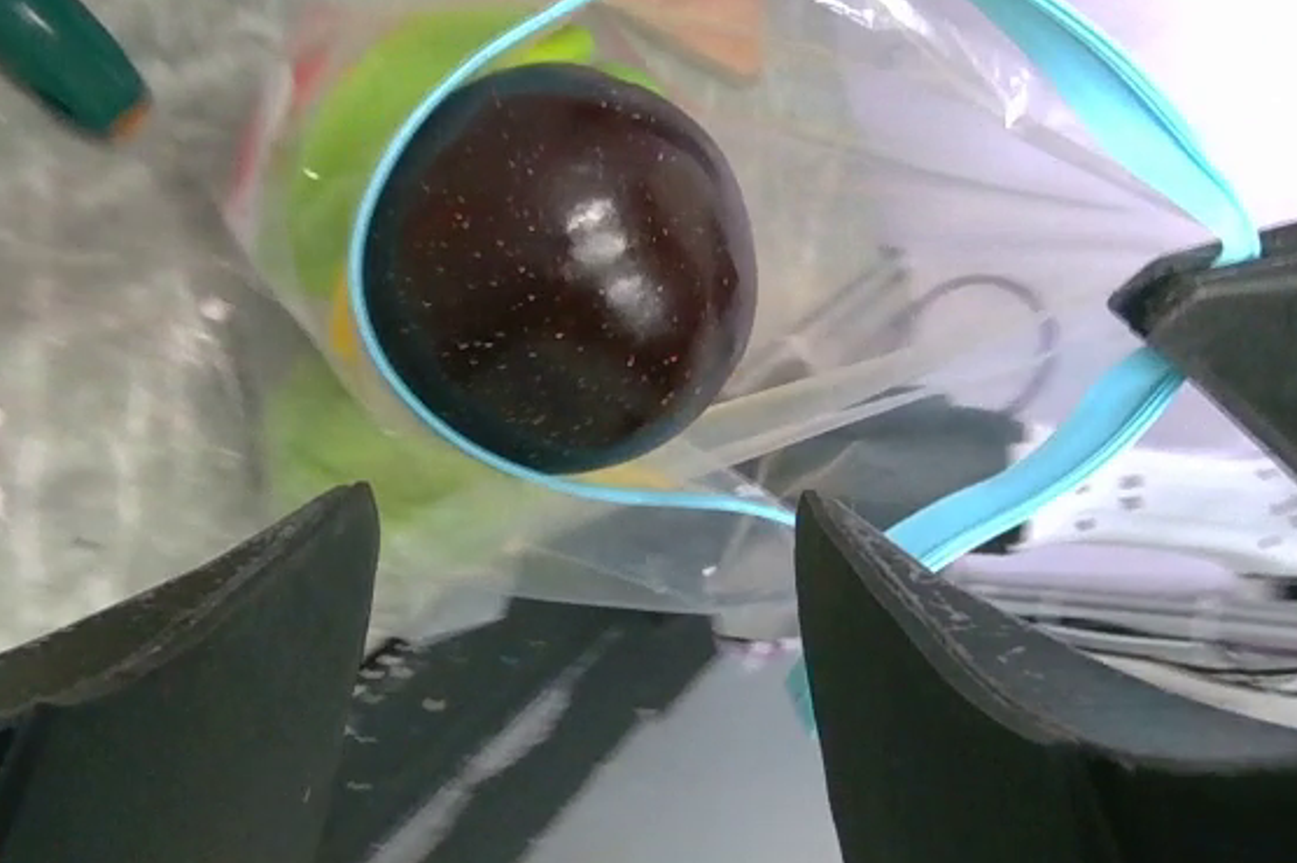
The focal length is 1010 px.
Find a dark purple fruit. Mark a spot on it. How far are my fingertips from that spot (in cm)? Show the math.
Where the fingertips would meet: pixel (583, 509), depth ≈ 14.9 cm
Dark purple fruit: pixel (563, 267), depth ≈ 15.5 cm
Ahead = object depth - fingertip depth = 15.5 - 14.9 = 0.6 cm
Right of the fingertips ≈ -0.3 cm
Down from the fingertips ≈ -3.7 cm
Total distance = sqrt(ahead^2 + right^2 + down^2) = sqrt(0.6^2 + (-0.3)^2 + (-3.7)^2) = 3.8 cm
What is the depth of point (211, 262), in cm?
32.3
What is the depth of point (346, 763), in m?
0.353
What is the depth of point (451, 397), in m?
0.158
